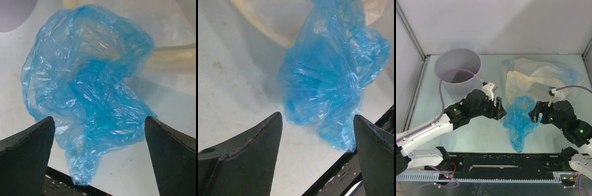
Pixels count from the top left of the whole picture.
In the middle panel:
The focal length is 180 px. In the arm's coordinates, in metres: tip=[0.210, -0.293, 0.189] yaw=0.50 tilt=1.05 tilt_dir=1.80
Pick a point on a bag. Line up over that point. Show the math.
Bag: at (332, 76)
Where the gripper would land: (273, 118)
Error right in the image ≈ 0.069 m
Error up in the image ≈ 0.062 m
Image right, in the arm's axes = (cos(yaw), sin(yaw)) = (cos(0.50), sin(0.50)) = (0.878, 0.479)
Image up, in the arm's axes = (-sin(yaw), cos(yaw)) = (-0.479, 0.878)
Move = error right × image right + error up × image up = 0.069 × (0.878, 0.479) + 0.062 × (-0.479, 0.878) = (0.031, 0.087) m
New position = tip + move = (0.210, -0.293) + (0.031, 0.087) = (0.241, -0.206) m
Distance to move = √(0.031² + 0.087²) = 0.092 m
Lined up before the move (within 0.02 m)? 0.092 ≥ 0.02, so no
